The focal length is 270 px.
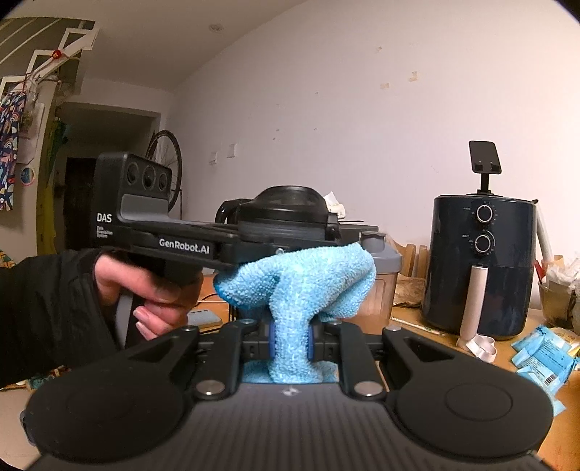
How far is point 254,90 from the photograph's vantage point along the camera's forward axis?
148.0 cm

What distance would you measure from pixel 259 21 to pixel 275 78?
0.617m

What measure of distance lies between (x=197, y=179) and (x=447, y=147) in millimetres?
1712

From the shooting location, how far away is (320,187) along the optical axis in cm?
119.8

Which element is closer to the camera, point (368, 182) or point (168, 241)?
point (168, 241)

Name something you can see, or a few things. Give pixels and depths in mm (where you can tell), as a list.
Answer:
- table (418, 336)
- dark air fryer (482, 268): 372 mm
- soft blue cloth (300, 286): 104 mm

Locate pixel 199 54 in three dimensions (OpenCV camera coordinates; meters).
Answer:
(-0.756, -1.614, 1.779)

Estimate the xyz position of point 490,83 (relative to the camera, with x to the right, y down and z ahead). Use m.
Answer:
(0.736, -0.588, 0.634)

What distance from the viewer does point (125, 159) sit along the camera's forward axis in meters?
0.167

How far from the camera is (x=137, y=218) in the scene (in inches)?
7.33

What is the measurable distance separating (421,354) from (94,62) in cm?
288.7

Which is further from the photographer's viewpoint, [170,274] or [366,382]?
[170,274]

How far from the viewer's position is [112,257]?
18.5 centimetres

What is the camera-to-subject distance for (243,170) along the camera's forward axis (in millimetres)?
1564

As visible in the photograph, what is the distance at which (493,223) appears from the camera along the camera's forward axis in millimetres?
390

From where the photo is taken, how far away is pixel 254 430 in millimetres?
43

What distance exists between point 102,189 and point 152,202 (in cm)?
5.4

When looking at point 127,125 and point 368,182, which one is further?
point 127,125
